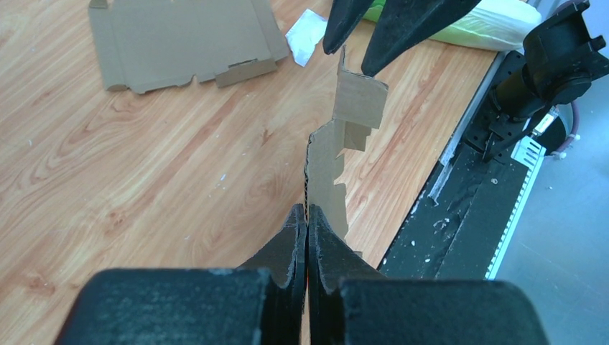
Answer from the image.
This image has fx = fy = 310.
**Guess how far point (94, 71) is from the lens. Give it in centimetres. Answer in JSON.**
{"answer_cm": 38.6}

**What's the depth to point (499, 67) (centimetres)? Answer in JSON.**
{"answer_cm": 48.7}

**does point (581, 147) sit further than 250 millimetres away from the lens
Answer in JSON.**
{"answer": true}

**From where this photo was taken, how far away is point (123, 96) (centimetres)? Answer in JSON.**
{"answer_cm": 38.2}

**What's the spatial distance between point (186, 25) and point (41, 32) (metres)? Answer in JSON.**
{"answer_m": 0.177}

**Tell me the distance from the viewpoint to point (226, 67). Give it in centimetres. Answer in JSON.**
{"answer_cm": 41.1}

